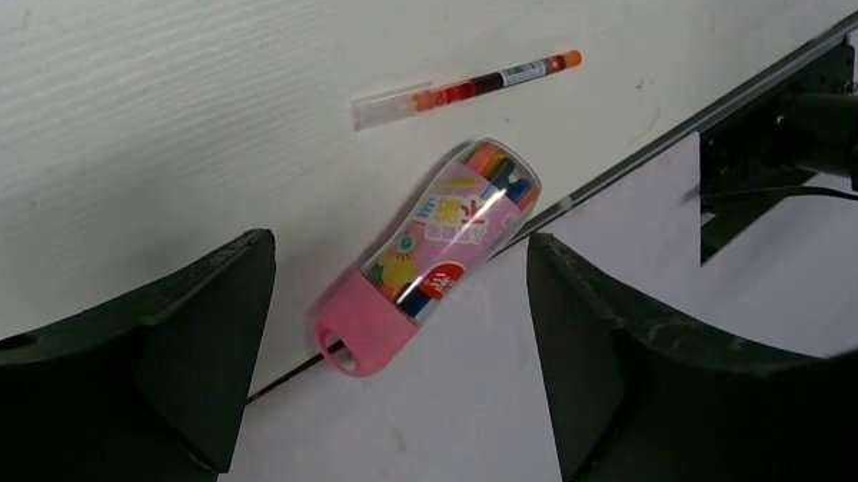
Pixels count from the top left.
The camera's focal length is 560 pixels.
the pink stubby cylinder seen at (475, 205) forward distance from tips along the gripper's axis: 3.1 inches.
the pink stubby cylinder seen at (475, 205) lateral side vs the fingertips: Right.
